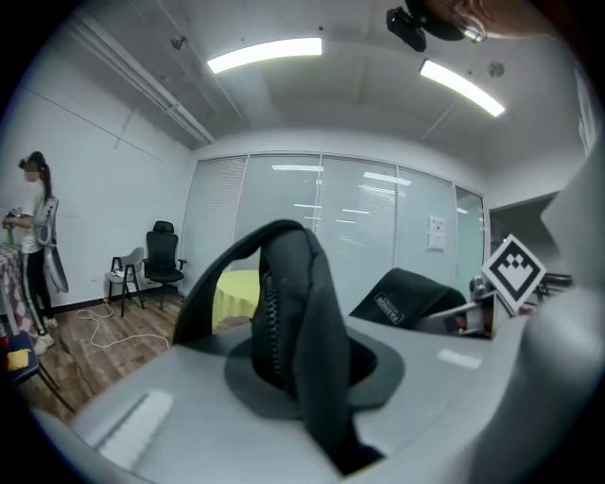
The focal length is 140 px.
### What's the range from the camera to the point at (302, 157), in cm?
It's roughly 187.9 cm from the lens.

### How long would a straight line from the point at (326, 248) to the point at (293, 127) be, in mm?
I'd say 1963 mm.

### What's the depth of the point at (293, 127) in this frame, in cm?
It's about 190.4 cm away.

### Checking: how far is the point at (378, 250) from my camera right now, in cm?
Its depth is about 171.6 cm.

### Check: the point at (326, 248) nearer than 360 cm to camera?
yes

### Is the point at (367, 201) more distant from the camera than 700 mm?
yes

